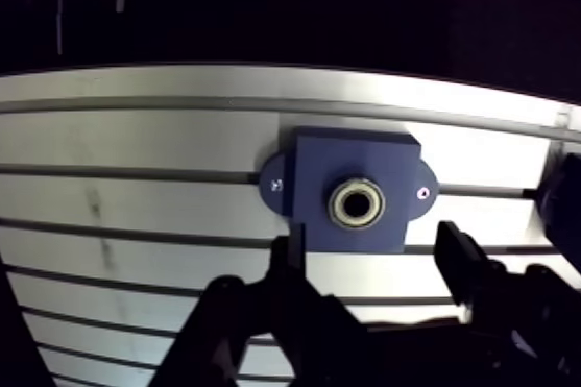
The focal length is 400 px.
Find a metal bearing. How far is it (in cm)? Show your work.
Pixel: (357, 199)
Endpoints: (329, 203), (384, 203)
Apparent size = 384 - 329 = 55 px
Real size: about 3.4 cm
Depth = focal length * real size / apparent size = 400 * 3.4 / 55 = 24.7 cm
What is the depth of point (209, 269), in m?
0.294
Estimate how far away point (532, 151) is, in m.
0.257
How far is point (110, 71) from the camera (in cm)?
23.2
